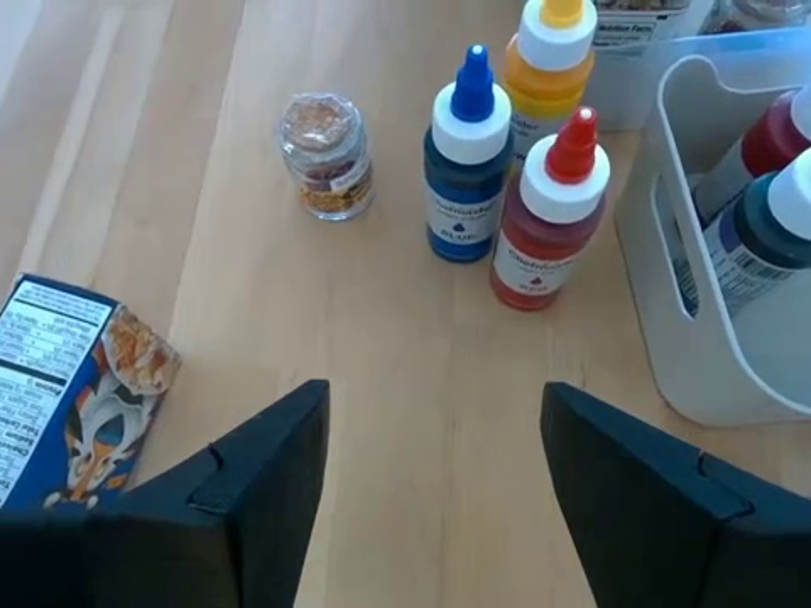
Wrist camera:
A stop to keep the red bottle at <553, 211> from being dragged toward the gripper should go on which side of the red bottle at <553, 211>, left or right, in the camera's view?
Left.

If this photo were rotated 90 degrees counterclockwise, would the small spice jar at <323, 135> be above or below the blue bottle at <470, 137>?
Below.

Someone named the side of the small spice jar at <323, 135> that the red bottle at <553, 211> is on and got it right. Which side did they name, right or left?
Right.

